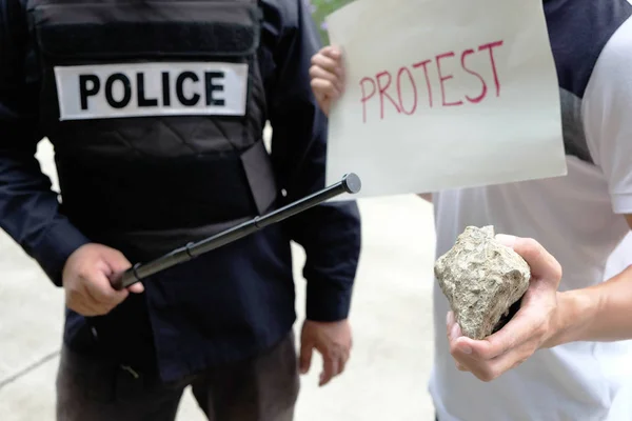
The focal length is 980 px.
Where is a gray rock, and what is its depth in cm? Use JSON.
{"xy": [481, 281], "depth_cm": 98.0}
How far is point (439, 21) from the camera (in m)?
1.27
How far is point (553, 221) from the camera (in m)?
1.27
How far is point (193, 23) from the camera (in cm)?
146.2
